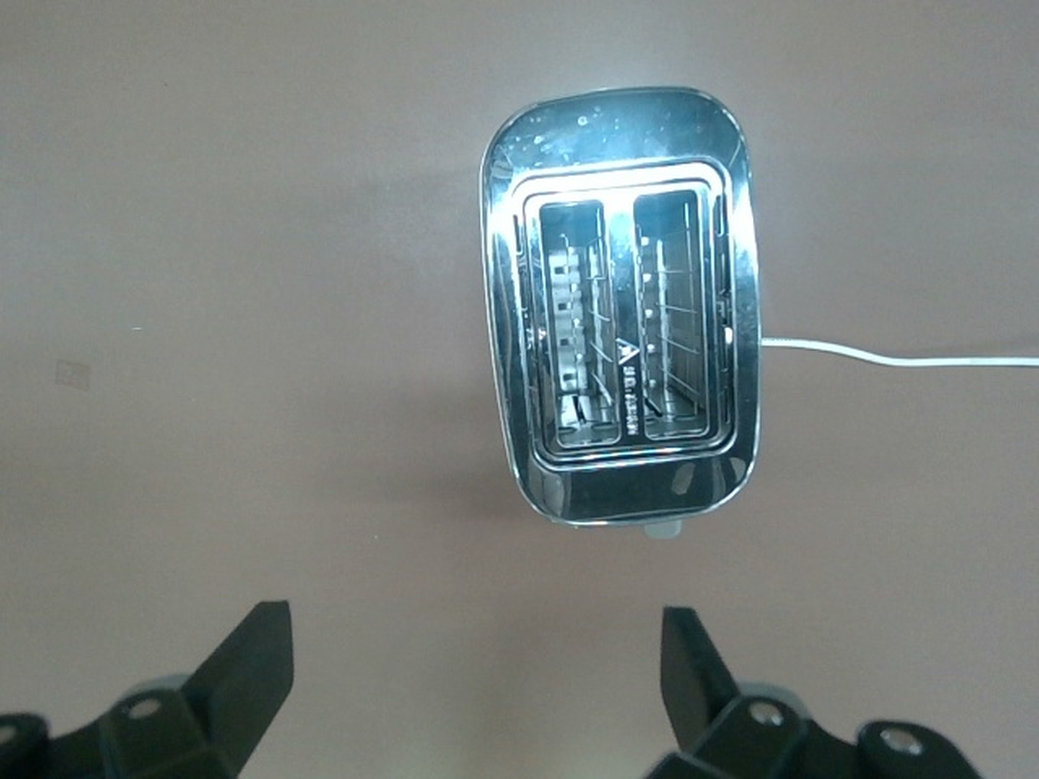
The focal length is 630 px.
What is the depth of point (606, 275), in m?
0.356
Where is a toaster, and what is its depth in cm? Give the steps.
Pixel: (625, 299)
Edge pixels: (608, 92), (638, 522)
Span in pixels = sqrt((638 - 608)^2 + (522 - 92)^2) = 431 px
True span ≈ 24.5 cm
Distance from the camera = focal length * true span / span in pixels = 630 * 24.5 / 431 = 35.8 cm
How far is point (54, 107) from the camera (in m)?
0.514
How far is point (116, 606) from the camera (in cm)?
59.4
